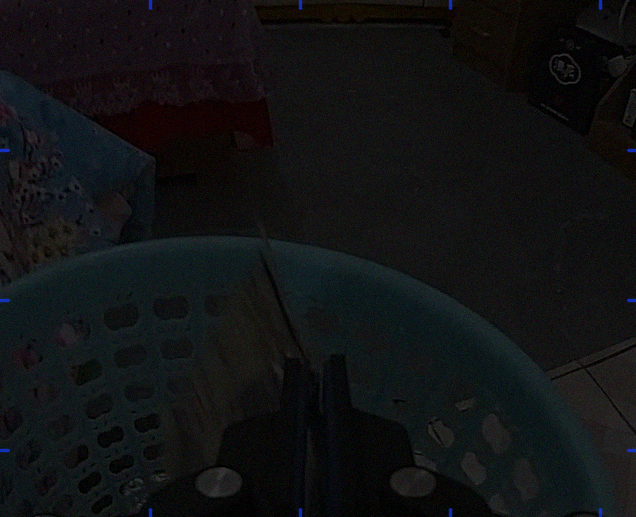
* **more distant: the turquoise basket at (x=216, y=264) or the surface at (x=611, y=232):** the surface at (x=611, y=232)
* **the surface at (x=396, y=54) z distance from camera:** 2.11 m
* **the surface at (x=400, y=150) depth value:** 1.44 m
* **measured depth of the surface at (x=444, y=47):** 2.24 m
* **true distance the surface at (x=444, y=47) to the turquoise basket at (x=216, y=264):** 2.27 m
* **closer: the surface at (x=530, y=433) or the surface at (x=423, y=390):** the surface at (x=530, y=433)
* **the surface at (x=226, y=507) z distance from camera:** 0.07 m
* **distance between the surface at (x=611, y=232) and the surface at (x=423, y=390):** 1.16 m
